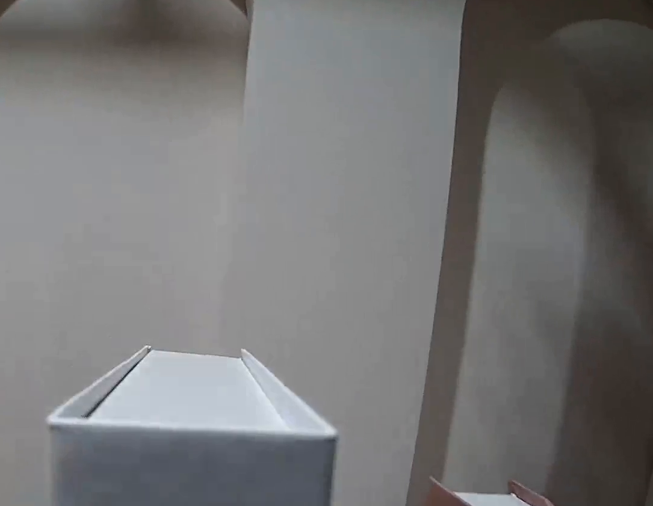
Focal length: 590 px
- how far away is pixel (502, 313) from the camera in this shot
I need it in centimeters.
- Depth: 169 cm.
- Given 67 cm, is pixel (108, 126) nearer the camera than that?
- No.
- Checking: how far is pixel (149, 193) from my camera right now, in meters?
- Roughly 1.56 m from the viewpoint.
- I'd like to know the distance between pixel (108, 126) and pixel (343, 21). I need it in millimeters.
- Estimated: 645 mm.
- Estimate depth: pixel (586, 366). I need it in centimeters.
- 172 cm from the camera.
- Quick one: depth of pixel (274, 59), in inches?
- About 56 in from the camera.
